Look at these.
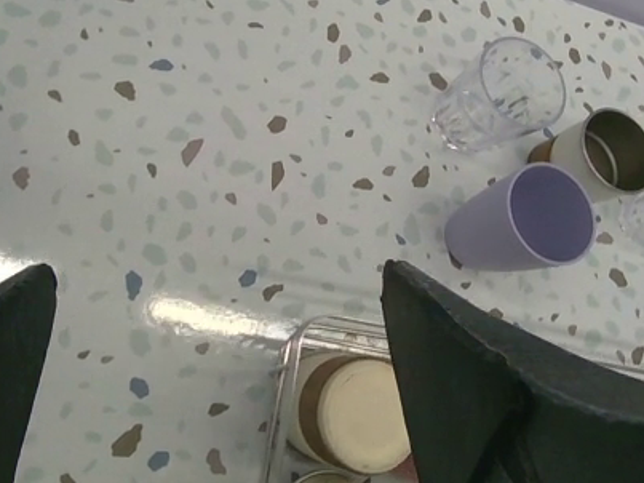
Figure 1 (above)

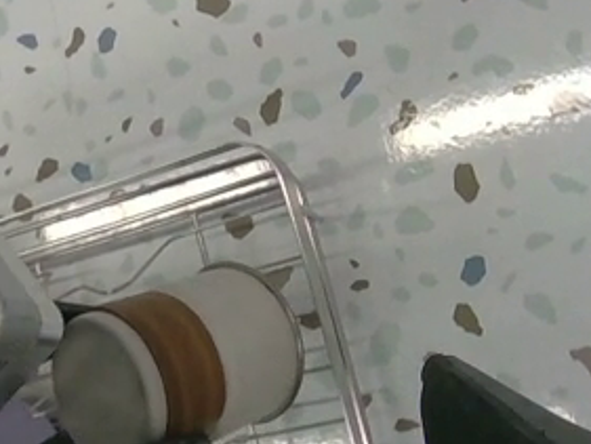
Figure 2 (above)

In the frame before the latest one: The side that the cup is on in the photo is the right.
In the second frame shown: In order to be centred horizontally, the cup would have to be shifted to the right.
